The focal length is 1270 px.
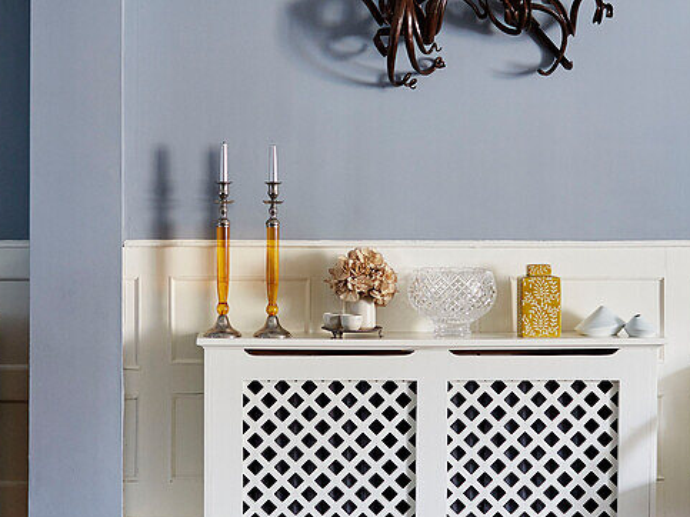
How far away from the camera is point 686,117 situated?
12.7 ft

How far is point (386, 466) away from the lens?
364 centimetres

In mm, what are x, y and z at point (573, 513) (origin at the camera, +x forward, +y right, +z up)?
(3649, 638, -714)

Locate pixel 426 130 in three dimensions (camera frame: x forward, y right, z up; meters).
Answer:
(3.79, 0.24, 0.38)

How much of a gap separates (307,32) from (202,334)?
948 mm

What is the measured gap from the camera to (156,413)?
12.3 feet

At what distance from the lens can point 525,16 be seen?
374 cm

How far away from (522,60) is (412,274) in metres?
0.73

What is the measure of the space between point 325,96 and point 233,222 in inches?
18.2

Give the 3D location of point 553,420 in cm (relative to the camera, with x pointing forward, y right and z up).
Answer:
(364, 58, -45)

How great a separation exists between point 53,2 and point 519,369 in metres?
1.67

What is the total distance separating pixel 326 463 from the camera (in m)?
3.57

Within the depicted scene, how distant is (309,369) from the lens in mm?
3565

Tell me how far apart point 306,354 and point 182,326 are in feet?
1.39

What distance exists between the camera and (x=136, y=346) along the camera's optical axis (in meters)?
3.74

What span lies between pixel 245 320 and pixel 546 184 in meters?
0.98

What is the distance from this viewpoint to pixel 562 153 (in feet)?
12.6

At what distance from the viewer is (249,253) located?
12.3ft
